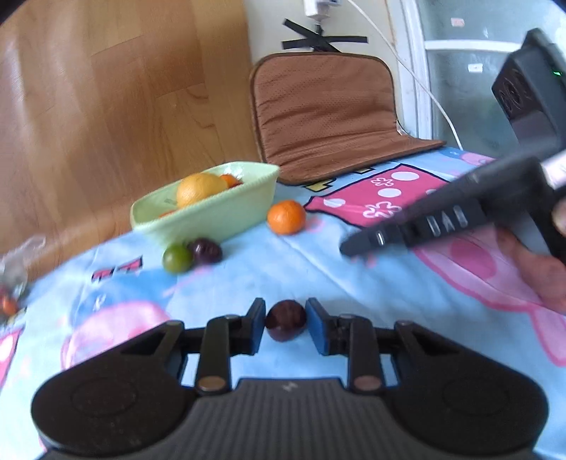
Prompt: In which direction, leftward or rightward from the camera, would a sideways sweep of the dark plum bring it into contact with the large orange at x=200, y=188?
1. leftward
2. rightward
Response: 1.

Prompt: If the image is given a quarter turn clockwise, would the large orange at x=200, y=188 end up below or above the dark plum?
1. below
2. above
Response: 2.

Prompt: In a depth map from this camera where larger values mean farther, would the dark plum have a larger value than the large orange at x=200, y=188?
1. no
2. yes
Response: 1.

Prompt: With y measured downward from the top of the image, whose center has the lower y number, the large orange at x=200, y=188 or the dark plum?
1. the large orange
2. the dark plum
Response: 1.

